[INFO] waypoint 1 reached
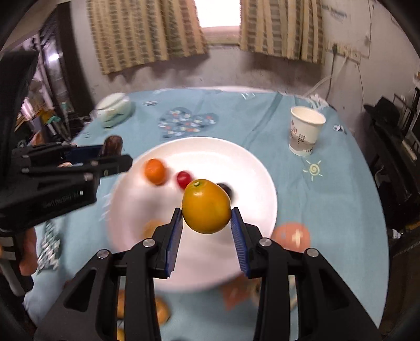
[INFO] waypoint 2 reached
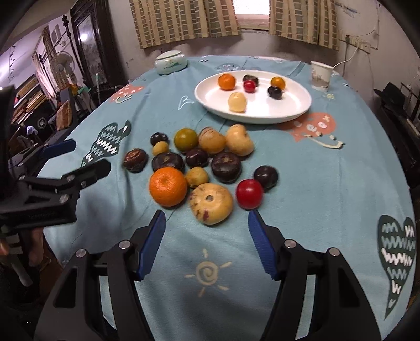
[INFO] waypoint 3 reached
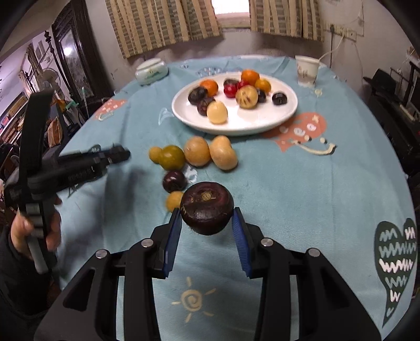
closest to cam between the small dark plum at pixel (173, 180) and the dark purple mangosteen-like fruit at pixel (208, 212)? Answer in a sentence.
Between the dark purple mangosteen-like fruit at pixel (208, 212) and the small dark plum at pixel (173, 180), the nearer to the camera turns out to be the dark purple mangosteen-like fruit.
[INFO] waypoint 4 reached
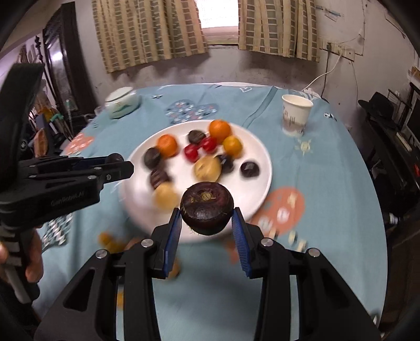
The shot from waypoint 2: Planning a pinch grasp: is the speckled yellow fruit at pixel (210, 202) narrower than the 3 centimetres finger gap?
Nope
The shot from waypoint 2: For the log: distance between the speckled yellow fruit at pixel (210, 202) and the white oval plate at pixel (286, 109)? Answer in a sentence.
Measured in 3D, the distance from the speckled yellow fruit at pixel (210, 202) to the white oval plate at pixel (286, 109) is 25.4 centimetres.
